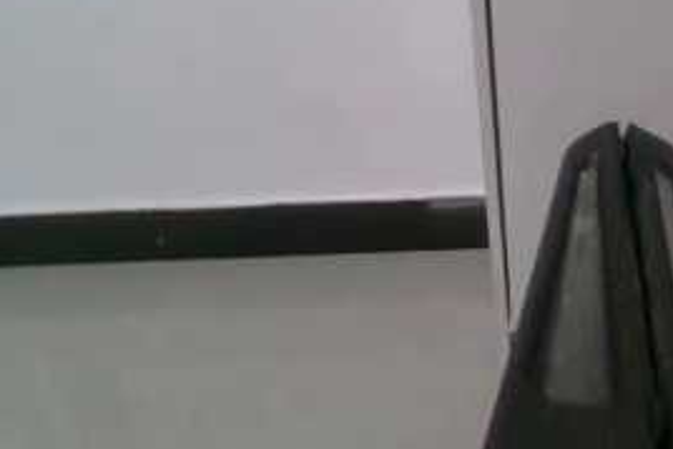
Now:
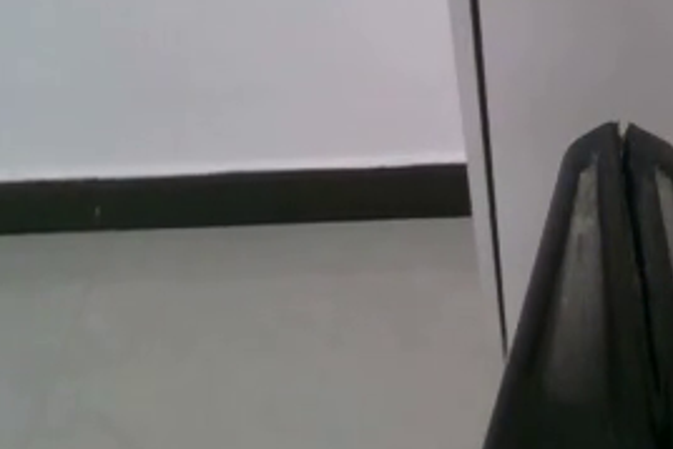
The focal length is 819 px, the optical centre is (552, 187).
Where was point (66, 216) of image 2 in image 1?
[136, 245]
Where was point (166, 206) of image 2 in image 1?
[223, 235]
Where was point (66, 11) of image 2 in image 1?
[162, 64]
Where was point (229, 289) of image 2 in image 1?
[273, 304]
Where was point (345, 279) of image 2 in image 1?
[373, 295]
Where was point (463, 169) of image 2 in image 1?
[474, 201]
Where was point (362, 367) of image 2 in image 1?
[388, 363]
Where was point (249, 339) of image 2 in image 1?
[291, 342]
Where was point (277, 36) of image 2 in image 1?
[328, 85]
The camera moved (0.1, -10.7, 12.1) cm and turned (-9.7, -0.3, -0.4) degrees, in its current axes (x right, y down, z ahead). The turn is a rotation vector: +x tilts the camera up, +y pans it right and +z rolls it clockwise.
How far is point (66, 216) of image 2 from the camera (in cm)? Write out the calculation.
Match in image 1: (136, 245)
Lens distortion: small
With the camera's turn undone = (136, 245) rotated by (9.7, 0.3, 0.4) degrees = (140, 103)
Disparity in y = 103 - 216 = -113 px
Pixels from centre = 103 - 187 = -84 px
Depth = (focal length × move down - pixels from centre × move ahead) / disparity = (819 × (-10.7) - (-84) × 12.1) / (-113) = (-8763.3 - (-1016.4)) / (-113) = -7746.9 / (-113) = 68.6 cm
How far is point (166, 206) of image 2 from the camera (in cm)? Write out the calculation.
Match in image 1: (223, 235)
Lens distortion: small
With the camera's turn undone = (223, 235) rotated by (9.7, 0.3, 0.4) degrees = (227, 94)
Disparity in y = 94 - 206 = -112 px
Pixels from centre = 94 - 187 = -93 px
Depth = (focal length × move down - pixels from centre × move ahead) / disparity = (819 × (-10.7) - (-93) × 12.1) / (-112) = (-8763.3 - (-1125.3)) / (-112) = -7638 / (-112) = 68.2 cm
